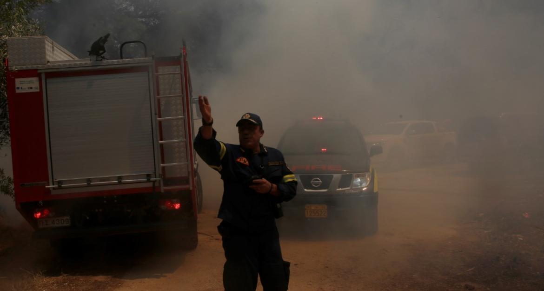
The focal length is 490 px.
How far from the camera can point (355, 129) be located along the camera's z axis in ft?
27.1

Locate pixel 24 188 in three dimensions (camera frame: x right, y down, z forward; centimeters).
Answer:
(-268, 46, 531)

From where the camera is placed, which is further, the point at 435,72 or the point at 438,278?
the point at 435,72

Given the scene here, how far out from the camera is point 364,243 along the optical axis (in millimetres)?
6664

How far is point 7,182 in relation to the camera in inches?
255

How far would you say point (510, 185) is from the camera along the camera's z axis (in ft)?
35.8

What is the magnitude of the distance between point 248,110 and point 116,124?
7593 millimetres

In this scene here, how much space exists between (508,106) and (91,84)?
13.1m

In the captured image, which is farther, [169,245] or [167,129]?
[169,245]

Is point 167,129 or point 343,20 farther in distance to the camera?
point 343,20

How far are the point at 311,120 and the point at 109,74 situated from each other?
12.9 ft

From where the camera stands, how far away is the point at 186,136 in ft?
18.1

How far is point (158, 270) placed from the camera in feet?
18.9

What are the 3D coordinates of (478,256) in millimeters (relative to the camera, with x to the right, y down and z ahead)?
(2419, 1295, 5730)

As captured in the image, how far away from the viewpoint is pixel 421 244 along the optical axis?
6434 millimetres

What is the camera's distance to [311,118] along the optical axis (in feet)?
28.0

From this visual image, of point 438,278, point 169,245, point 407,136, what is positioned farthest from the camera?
point 407,136

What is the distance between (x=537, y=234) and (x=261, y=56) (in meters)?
7.98

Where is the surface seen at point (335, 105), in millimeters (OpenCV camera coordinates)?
(1769, -1107, 13547)

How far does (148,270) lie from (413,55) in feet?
29.0

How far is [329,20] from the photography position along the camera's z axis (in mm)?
12086

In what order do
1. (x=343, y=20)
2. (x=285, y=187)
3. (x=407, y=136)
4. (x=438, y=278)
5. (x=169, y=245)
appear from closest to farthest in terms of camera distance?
(x=285, y=187)
(x=438, y=278)
(x=169, y=245)
(x=343, y=20)
(x=407, y=136)

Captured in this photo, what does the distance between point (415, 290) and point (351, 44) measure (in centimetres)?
860
